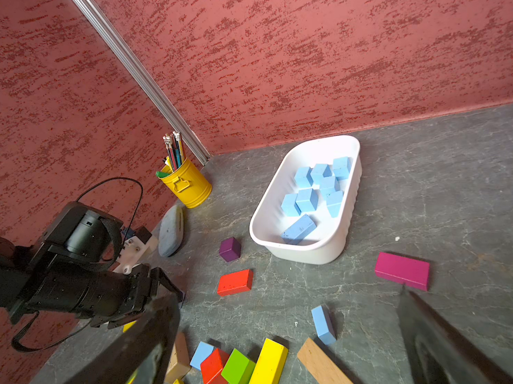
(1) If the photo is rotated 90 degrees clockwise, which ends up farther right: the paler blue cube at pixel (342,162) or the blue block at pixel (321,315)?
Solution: the paler blue cube
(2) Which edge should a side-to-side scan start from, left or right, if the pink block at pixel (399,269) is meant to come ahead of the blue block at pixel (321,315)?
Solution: right
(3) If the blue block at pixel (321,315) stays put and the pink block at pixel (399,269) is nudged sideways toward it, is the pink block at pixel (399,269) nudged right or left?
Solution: left
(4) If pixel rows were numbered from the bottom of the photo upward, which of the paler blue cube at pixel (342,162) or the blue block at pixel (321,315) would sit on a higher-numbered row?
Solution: the paler blue cube
